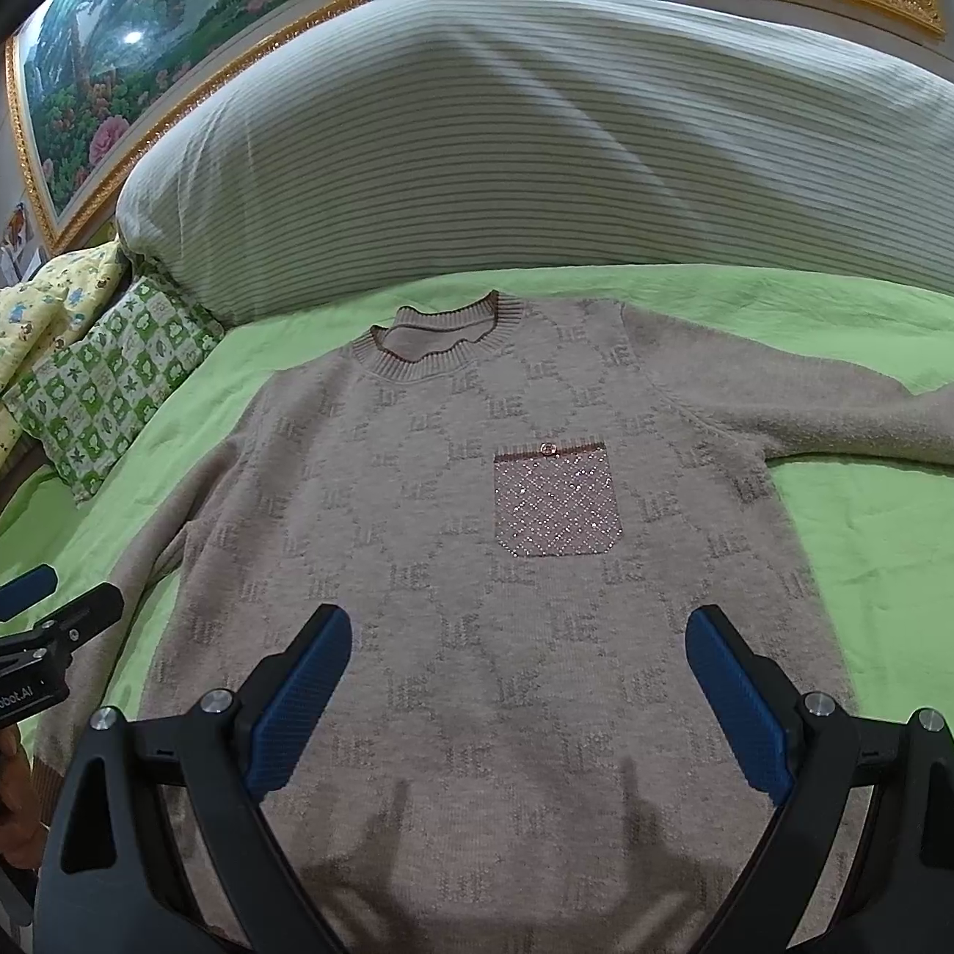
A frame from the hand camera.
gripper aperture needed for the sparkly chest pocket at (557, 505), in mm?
Maybe 73 millimeters.
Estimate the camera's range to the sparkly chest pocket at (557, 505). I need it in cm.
About 27.4 centimeters from the camera.
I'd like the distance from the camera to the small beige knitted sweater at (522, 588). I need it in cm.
I'd estimate 24.5 centimeters.
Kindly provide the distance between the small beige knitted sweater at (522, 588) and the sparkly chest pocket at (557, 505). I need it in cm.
I'd say 5.7 centimeters.
